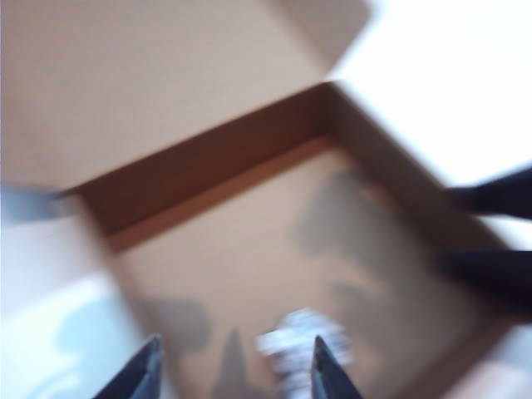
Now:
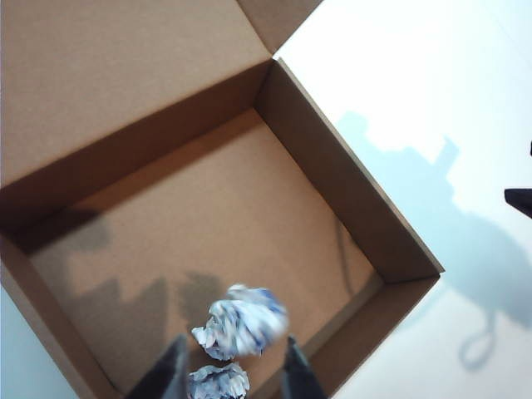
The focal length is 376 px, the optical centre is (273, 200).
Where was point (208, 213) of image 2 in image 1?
[277, 228]
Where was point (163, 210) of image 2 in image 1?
[234, 224]
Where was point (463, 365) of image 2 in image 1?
out of view
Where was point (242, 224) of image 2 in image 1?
[312, 241]
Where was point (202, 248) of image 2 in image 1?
[270, 261]
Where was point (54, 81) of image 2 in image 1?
[148, 100]
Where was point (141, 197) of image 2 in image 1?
[215, 211]
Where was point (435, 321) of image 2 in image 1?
out of view
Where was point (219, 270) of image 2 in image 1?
[288, 285]
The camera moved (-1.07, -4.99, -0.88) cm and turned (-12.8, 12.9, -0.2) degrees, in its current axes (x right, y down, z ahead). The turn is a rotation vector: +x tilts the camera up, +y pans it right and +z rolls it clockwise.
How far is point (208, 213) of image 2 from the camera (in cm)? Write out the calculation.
Same point in image 1: (277, 228)
Lens distortion: small
Without the rotation = (277, 228) rotated by (12.8, -12.9, 0.2) degrees = (190, 143)
Shift in y = 143 - 213 = -70 px
Pixels from centre = 143 - 200 = -57 px
Depth = (focal length * move down - pixels from centre * move ahead) / shift = (376 * (-4.99) - (-57) * (-0.88)) / (-70) = (-1876.24 - 50.16) / (-70) = -1926.4 / (-70) = 27.5 cm
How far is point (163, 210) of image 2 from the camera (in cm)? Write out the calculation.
Same point in image 1: (234, 224)
Lens distortion: small
Without the rotation = (234, 224) rotated by (12.8, -12.9, 0.2) degrees = (144, 138)
Shift in y = 138 - 210 = -72 px
Pixels from centre = 138 - 200 = -62 px
Depth = (focal length * move down - pixels from centre * move ahead) / shift = (376 * (-4.99) - (-62) * (-0.88)) / (-72) = (-1876.24 - 54.56) / (-72) = -1930.8 / (-72) = 26.8 cm
